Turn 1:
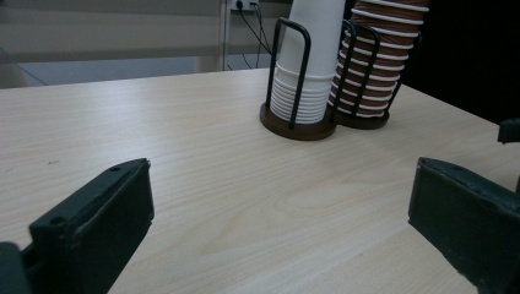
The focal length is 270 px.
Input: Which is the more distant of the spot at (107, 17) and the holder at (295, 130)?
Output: the spot at (107, 17)
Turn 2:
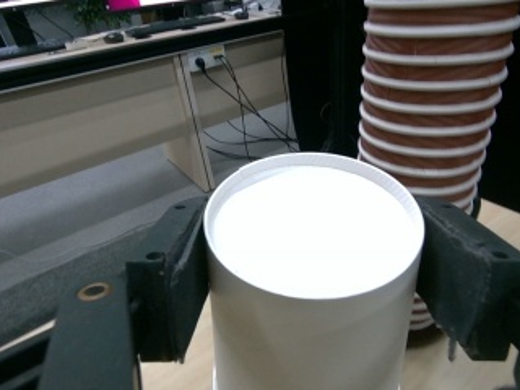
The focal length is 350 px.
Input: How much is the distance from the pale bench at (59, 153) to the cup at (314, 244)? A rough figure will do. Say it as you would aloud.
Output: one thousand five hundred nineteen millimetres
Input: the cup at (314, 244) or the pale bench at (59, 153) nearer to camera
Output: the cup
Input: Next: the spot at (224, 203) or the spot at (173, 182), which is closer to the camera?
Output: the spot at (224, 203)
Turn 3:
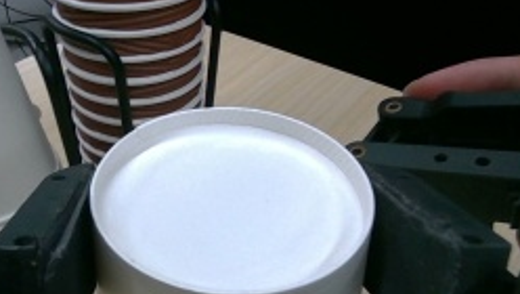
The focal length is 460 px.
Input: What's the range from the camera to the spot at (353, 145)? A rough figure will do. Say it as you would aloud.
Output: one hundred fifty-two millimetres
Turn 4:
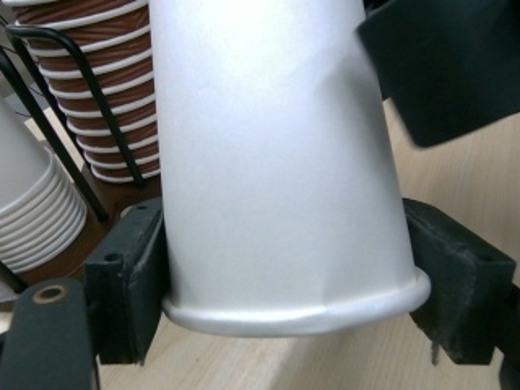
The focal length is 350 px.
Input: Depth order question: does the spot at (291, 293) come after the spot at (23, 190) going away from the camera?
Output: nope
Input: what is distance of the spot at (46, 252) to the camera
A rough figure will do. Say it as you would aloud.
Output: two hundred fourteen millimetres
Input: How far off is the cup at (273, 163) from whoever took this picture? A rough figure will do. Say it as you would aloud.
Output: sixty-three millimetres
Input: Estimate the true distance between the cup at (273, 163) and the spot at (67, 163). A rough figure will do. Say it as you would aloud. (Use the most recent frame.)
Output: one hundred eighty-seven millimetres
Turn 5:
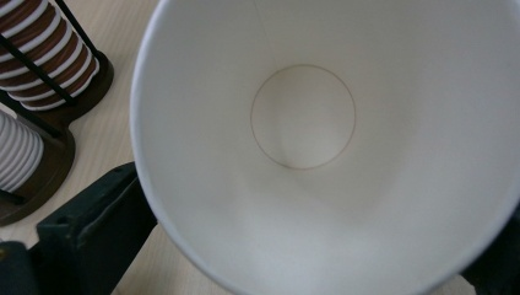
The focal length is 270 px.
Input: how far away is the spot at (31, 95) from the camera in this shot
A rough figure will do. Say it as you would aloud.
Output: two hundred forty-four millimetres
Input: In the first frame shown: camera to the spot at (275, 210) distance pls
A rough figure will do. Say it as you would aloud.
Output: two hundred thirty-three millimetres
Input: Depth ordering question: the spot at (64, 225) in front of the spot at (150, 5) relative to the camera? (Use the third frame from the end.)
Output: yep
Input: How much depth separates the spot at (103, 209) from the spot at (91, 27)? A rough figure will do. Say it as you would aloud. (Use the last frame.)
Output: two hundred ninety-three millimetres
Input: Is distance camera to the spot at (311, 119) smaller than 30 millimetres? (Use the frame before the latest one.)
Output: nope
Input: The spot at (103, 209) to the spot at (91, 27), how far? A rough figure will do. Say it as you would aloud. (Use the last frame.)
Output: three hundred ninety millimetres
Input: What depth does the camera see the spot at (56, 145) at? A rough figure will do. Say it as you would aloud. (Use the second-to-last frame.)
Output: one hundred ninety-nine millimetres
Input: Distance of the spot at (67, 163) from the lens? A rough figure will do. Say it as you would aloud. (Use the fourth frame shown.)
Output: two hundred eight millimetres
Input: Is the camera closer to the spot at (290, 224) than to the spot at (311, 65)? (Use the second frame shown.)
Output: yep
